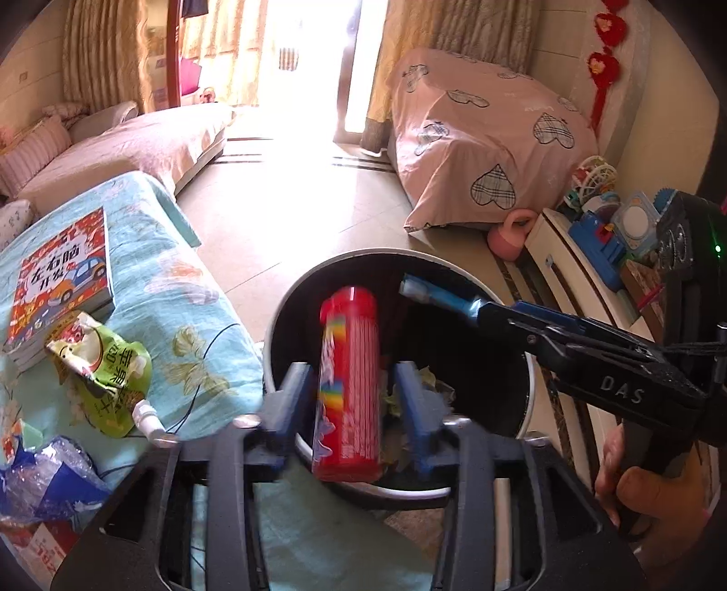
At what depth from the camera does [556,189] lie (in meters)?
0.858

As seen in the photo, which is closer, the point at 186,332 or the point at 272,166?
the point at 186,332

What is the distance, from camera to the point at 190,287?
22.3cm

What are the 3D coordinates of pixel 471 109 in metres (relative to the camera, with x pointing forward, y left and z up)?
(0.935, -0.531, 0.822)

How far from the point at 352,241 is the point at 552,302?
85.4cm

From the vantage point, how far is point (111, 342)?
0.513 feet

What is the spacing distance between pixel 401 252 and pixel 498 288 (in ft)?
3.052

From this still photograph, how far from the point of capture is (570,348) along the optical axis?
0.284 ft

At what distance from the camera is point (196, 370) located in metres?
0.170

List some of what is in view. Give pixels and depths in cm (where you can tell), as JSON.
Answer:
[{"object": "red-white packet", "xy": [41, 546]}, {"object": "turquoise cloth", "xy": [181, 291], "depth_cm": 21.6}, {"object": "picture book", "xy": [63, 277]}, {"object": "red tube", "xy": [347, 387], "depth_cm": 9.7}, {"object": "black round bin", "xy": [529, 364], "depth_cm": 18.2}, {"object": "green drink pouch", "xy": [104, 378]}]

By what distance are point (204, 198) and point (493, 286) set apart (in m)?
1.391

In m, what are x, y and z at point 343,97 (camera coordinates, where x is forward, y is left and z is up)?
(1.610, 0.045, 1.416)

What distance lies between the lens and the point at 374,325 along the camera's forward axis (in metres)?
0.122

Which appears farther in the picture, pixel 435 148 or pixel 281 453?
pixel 435 148

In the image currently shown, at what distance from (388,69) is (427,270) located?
173.8 centimetres

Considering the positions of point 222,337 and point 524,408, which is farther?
point 222,337

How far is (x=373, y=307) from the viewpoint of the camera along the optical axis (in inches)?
5.07

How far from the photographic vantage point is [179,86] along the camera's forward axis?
139.2 centimetres
